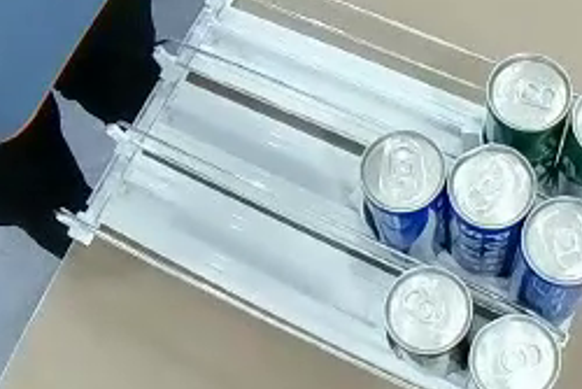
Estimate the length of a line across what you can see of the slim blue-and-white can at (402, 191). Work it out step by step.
Physical size ≈ 4.6 cm
Endpoints: (364, 191), (443, 191)
Size in the image = 443 - 364 = 79 px
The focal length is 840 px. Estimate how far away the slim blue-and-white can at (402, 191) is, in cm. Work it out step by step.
Depth = focal length × physical size / size in the image = 840 × 4.6 / 79 = 48.9 cm
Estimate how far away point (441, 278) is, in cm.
48.4
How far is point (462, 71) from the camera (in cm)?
65.8
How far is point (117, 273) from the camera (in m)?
0.64
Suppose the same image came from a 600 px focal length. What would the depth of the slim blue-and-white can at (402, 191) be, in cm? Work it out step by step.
Depth = focal length × physical size / size in the image = 600 × 4.6 / 79 = 34.9 cm
